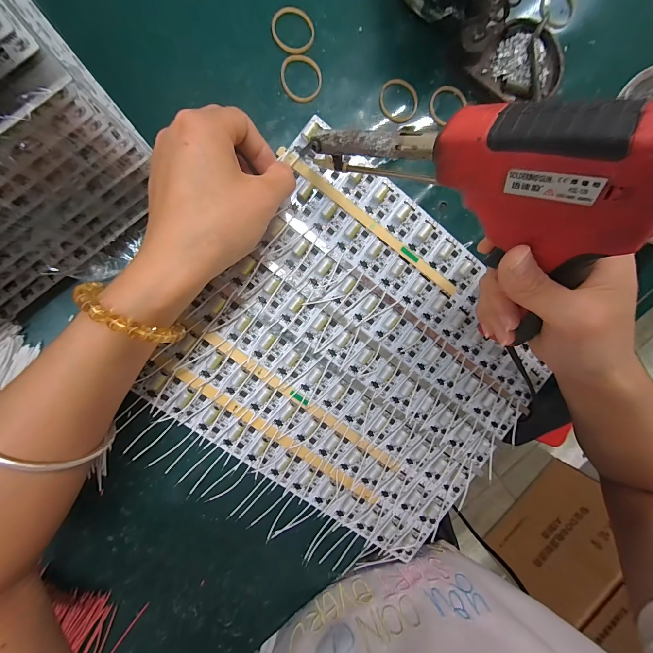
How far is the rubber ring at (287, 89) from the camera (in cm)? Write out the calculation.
Endpoints: (301, 54), (302, 103)
Physical span ~ 3.6 cm
Apparent span = sqrt((302 - 301)**2 + (103 - 54)**2) = 49 px
Focal length ~ 280 px
Depth = focal length * physical span / apparent span = 280 * 3.6 / 49 = 20.6 cm
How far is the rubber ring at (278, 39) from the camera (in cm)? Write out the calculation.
Endpoints: (292, 6), (292, 54)
Physical span ~ 3.4 cm
Apparent span = 54 - 6 = 48 px
Depth = focal length * physical span / apparent span = 280 * 3.4 / 48 = 19.8 cm
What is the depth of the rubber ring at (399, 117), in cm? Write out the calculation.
Endpoints: (398, 78), (398, 124)
Physical span ~ 3.5 cm
Apparent span = 124 - 78 = 46 px
Depth = focal length * physical span / apparent span = 280 * 3.5 / 46 = 21.3 cm
